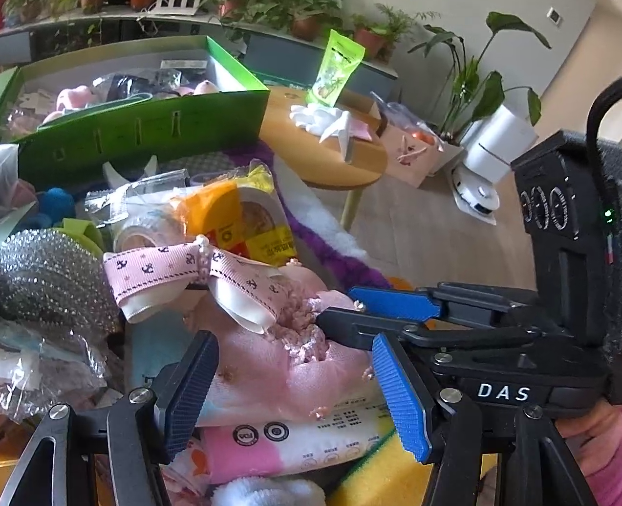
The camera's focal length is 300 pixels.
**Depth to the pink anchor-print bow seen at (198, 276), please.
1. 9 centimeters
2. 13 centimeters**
2. 13 centimeters

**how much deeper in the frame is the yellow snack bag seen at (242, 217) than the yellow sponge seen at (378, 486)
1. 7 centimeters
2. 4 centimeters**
1. 7 centimeters

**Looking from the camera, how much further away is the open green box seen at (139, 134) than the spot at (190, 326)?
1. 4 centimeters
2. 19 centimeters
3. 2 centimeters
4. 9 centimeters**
4. 9 centimeters

